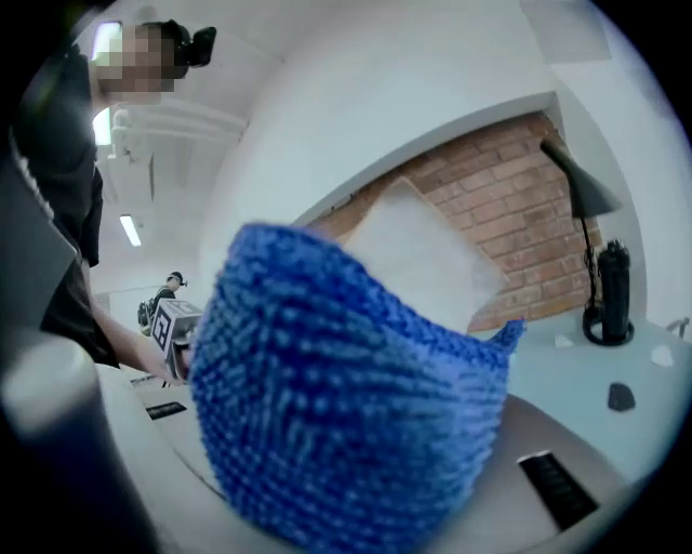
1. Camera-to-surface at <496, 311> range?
434 mm
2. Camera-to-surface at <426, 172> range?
523 mm
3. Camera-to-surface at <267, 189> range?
963 mm
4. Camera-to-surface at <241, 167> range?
1257 mm
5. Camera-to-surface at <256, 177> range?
1058 mm
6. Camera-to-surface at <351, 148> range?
554 mm
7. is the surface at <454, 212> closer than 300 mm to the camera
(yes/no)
no
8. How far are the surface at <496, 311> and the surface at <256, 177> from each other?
1615 mm
